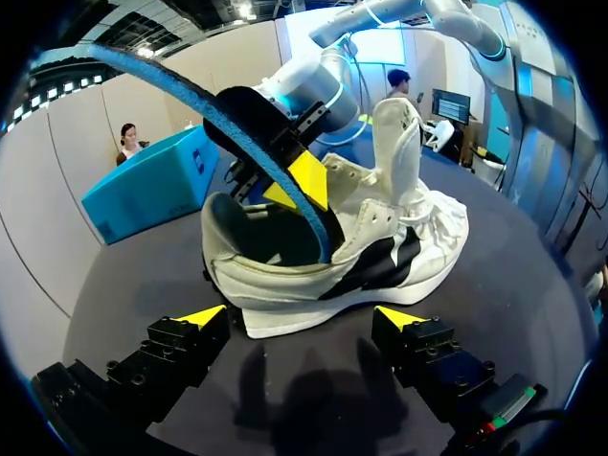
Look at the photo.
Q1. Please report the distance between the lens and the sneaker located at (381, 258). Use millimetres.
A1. 145 millimetres.

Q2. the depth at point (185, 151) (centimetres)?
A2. 31.8 centimetres.

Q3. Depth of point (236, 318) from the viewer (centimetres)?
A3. 18.3 centimetres.

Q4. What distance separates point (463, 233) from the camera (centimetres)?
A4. 16.5 centimetres.

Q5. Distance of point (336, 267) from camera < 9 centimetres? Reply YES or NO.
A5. NO.

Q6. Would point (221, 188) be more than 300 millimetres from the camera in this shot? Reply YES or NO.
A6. YES.

